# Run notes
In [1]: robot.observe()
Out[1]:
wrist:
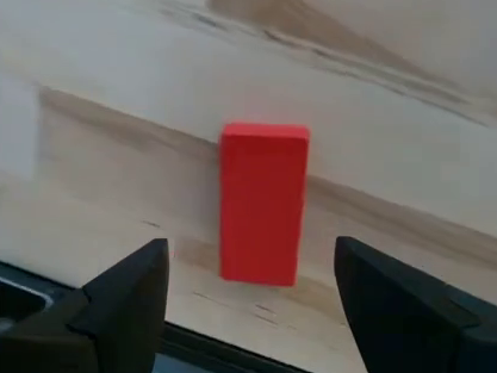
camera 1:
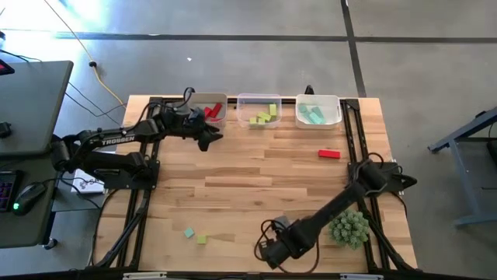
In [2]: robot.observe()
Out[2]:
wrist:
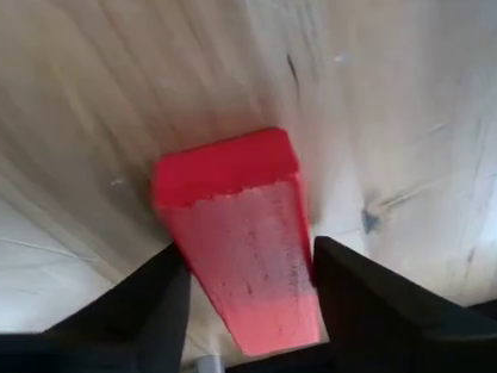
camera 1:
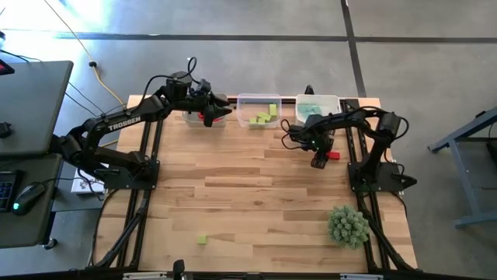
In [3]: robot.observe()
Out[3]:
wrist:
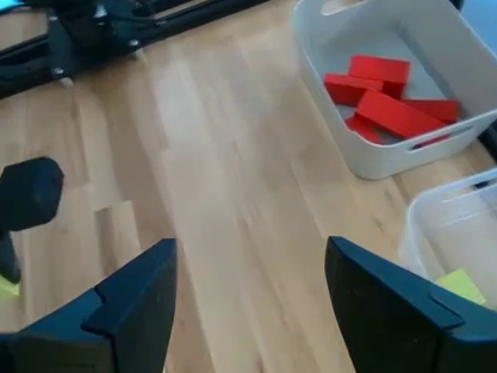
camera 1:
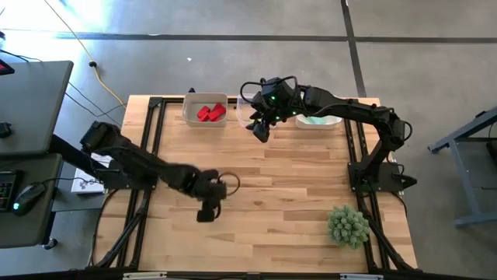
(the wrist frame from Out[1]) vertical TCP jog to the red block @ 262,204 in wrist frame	2 millimetres up.
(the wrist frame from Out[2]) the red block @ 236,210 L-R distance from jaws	7 millimetres left.
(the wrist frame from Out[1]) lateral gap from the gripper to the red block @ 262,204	4 millimetres right.
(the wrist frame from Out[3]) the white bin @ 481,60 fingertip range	349 millimetres.
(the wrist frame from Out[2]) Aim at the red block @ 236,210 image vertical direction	Up.
